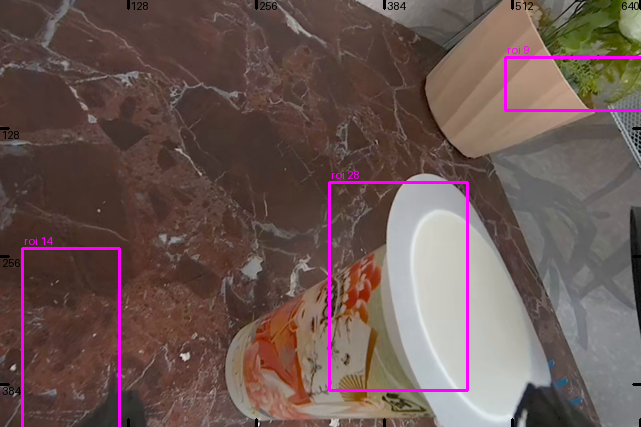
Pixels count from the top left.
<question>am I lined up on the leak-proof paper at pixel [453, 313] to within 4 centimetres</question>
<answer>no</answer>
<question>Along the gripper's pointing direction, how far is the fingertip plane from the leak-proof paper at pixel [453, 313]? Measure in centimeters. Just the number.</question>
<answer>6.9</answer>
